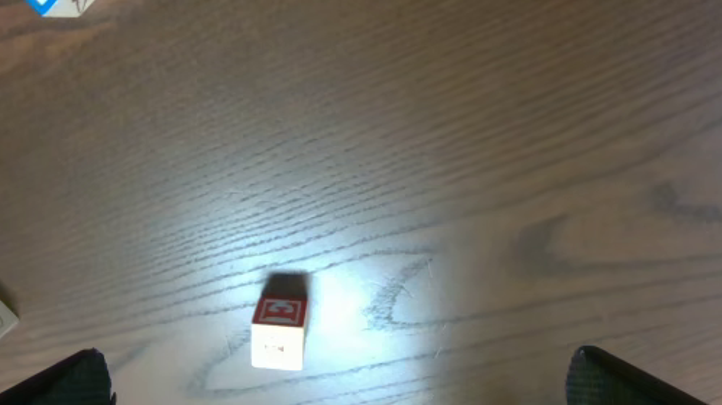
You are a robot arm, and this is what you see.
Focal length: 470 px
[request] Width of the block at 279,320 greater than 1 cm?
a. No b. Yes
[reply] b.
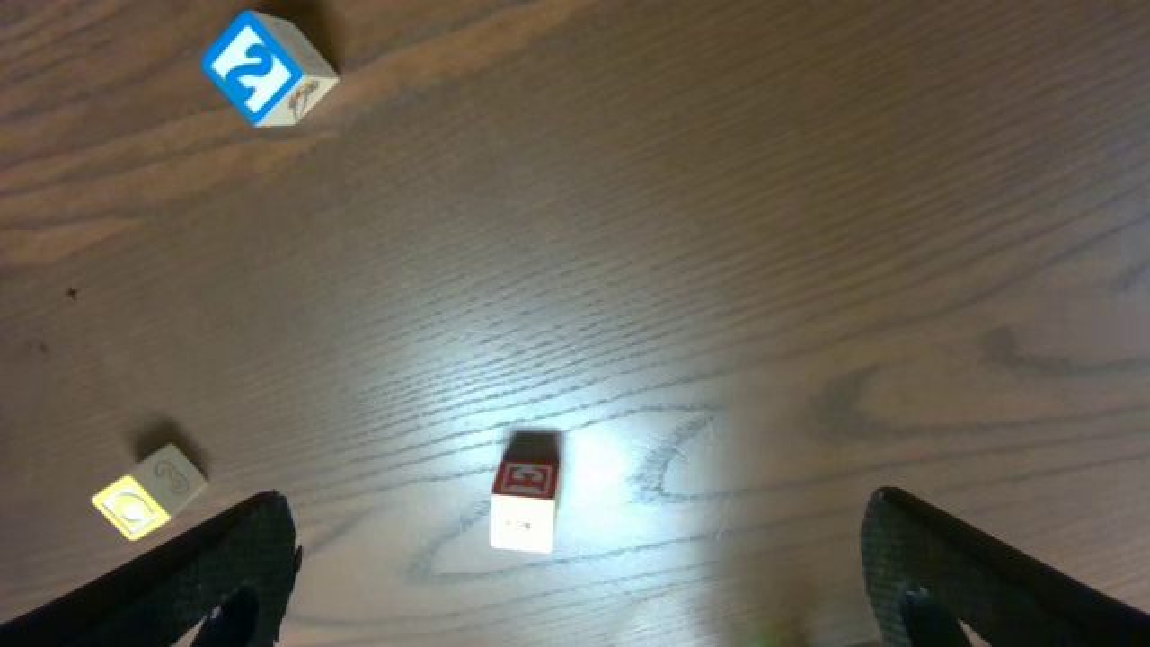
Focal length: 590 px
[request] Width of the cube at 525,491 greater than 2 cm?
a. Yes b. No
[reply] a.
